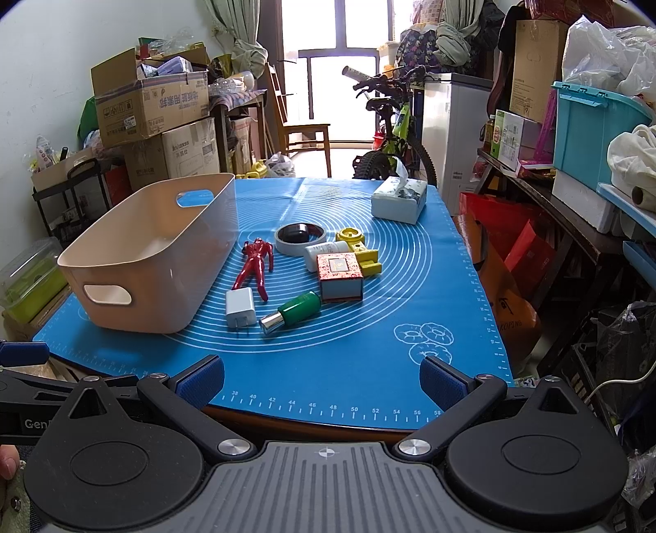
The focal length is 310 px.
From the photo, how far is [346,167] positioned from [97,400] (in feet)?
8.644

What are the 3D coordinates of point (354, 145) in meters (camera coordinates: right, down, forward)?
(0.286, -1.549, 3.072)

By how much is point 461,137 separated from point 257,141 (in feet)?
4.448

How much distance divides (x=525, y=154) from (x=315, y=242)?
35.70 inches

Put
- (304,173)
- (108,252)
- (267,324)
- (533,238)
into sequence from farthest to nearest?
1. (304,173)
2. (533,238)
3. (108,252)
4. (267,324)

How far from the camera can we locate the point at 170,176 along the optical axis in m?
1.027

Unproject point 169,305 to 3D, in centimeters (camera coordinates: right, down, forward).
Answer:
(-17.9, 2.0, 31.3)

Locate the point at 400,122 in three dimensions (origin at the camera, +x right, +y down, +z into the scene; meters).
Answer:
(0.332, -0.756, 1.227)

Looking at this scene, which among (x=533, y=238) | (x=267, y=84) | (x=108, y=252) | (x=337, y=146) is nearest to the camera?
(x=108, y=252)

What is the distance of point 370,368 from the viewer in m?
0.301

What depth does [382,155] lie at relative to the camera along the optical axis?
962 mm

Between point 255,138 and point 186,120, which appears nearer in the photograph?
point 186,120

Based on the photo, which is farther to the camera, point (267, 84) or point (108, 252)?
point (267, 84)

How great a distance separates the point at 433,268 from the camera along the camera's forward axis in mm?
441

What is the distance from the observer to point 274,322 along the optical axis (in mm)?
336

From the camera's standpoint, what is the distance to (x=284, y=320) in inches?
13.55

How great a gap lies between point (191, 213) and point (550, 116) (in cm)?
104.3

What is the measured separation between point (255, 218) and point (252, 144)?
151.2 cm

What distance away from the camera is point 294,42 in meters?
2.246

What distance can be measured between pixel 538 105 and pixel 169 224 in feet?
3.915

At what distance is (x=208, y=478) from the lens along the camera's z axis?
0.046 m

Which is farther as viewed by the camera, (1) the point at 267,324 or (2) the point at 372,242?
(2) the point at 372,242

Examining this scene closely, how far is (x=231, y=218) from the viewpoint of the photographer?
1.535 feet
